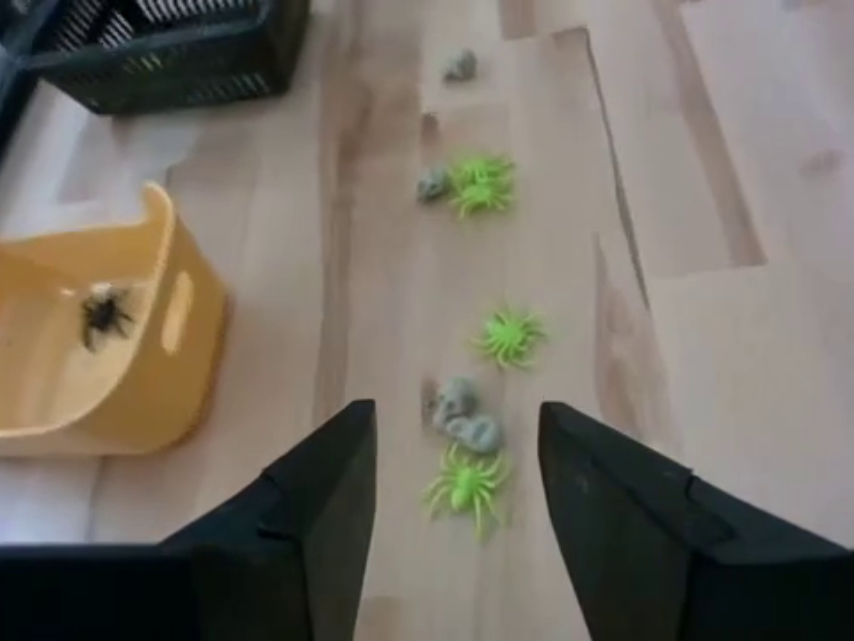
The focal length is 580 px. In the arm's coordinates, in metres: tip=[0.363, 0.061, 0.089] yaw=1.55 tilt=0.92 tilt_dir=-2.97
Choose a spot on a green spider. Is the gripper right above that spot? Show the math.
Green spider: at (467, 481)
Going straight down, the gripper lands at: (510, 531)
Gap right in the picture ≈ -0.013 m
Gap up in the picture ≈ 0.017 m
Picture right, in the arm's axes = (cos(yaw), sin(yaw)) = (cos(1.55), sin(1.55)) = (0.021, 1.000)
Picture up, in the arm's axes = (-sin(yaw), cos(yaw)) = (-1.000, 0.021)
Move = gap right * picture right + gap up * picture up = -0.013 * (0.021, 1.000) + 0.017 * (-1.000, 0.021) = (-0.017, -0.013) m
New position = tip + move = (0.363, 0.061) + (-0.017, -0.013) = (0.346, 0.048) m
Length of the move = sqrt((-0.017)^2 + (-0.013)^2) = 0.021 m
Lined up (within 0.02 m)? 0.021 >= 0.02, so no
